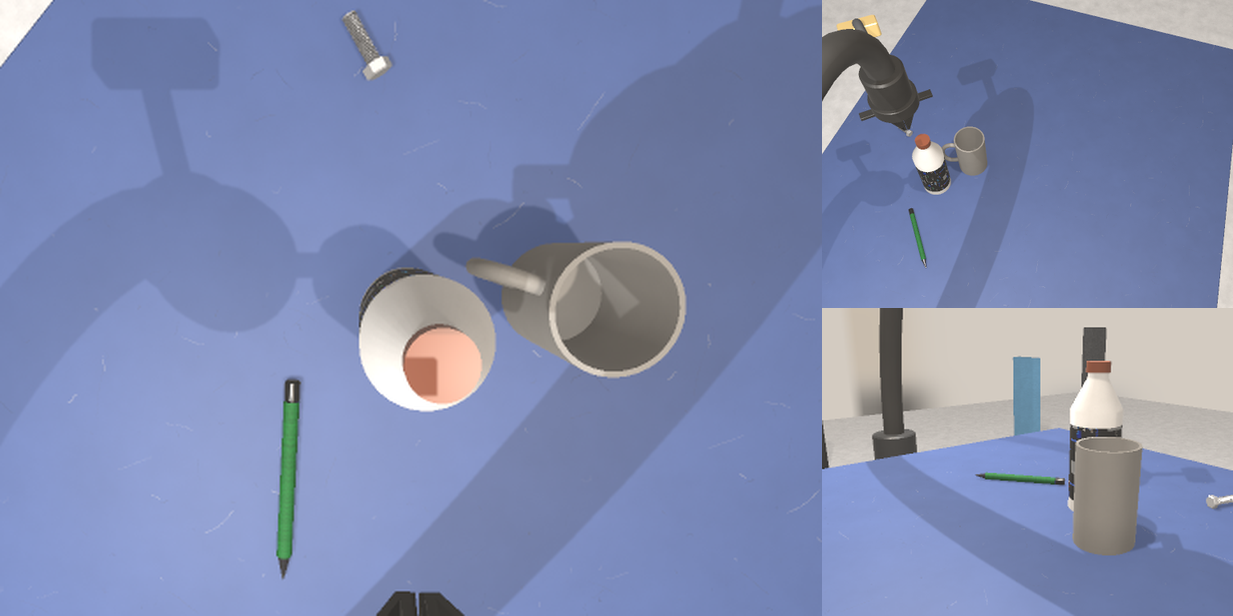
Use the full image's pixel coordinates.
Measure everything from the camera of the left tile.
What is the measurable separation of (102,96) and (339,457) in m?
0.285

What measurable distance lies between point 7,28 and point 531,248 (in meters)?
0.988

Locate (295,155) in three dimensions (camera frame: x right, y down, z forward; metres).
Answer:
(-0.076, -0.099, 0.424)

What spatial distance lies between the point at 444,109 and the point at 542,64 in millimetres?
68

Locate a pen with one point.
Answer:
[287,473]

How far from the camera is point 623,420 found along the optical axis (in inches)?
18.03

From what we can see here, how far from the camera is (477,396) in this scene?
448mm

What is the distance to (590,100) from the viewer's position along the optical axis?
43.6cm

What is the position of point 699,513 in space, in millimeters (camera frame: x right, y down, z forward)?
(203, 146, 469)

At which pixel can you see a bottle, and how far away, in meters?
(433,349), 0.251 meters

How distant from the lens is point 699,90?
441 mm

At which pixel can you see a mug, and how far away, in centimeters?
(595, 303), 44.5 centimeters

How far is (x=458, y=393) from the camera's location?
0.253m

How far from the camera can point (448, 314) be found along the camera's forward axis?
0.281m

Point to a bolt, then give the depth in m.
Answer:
(367, 48), 0.411 m

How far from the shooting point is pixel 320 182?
1.400 feet

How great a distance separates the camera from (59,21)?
404 millimetres
